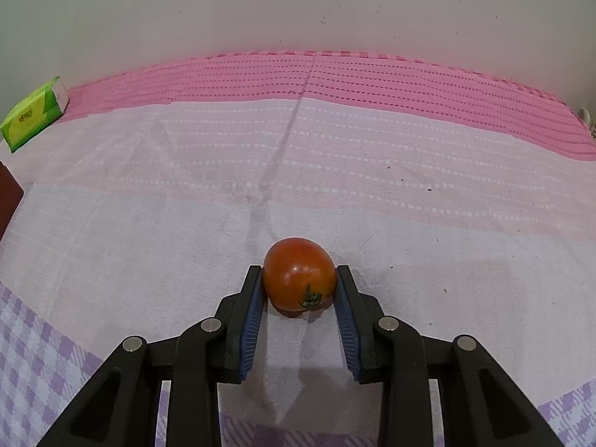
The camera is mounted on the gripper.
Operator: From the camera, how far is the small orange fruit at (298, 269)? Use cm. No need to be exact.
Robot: around 10 centimetres
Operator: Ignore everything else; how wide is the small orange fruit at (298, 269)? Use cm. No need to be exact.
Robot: around 3 centimetres
